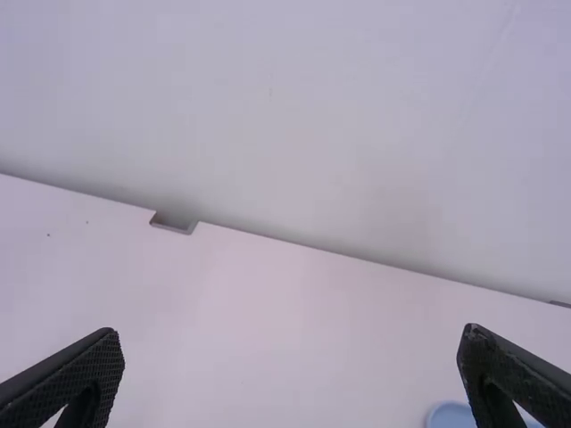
Query: Any idea how far the spot at pixel (357,248) is from the spot at pixel (509,160)?
1. 15.8 inches
2. 8.8 inches
Result: 2
Query: Along the viewing direction, how far away is the spot at pixel (509,160)?
1. 2.2 inches
2. 8.0 inches
3. 4.2 inches
4. 15.2 inches
Result: 4
Query: Along the viewing direction, how far away is the spot at pixel (361,308)?
1. 37.5 inches
2. 17.4 inches
Result: 2
Query: Between the spot at pixel (332,61) and the spot at pixel (349,184), how far is it?
1. 12.7 inches
2. 6.0 inches
Result: 2
Query: So how far away from us is the spot at pixel (258,111) in this picture?
1. 32.6 inches
2. 16.1 inches
3. 8.0 inches
4. 3.9 inches
Result: 2
Query: Need to know the nearer one: the spot at pixel (120,97) or the spot at pixel (357,248).
1. the spot at pixel (120,97)
2. the spot at pixel (357,248)
Result: 1
Query: depth from camera for the spot at pixel (332,61)
1. 14.1 inches
2. 20.4 inches
Result: 1
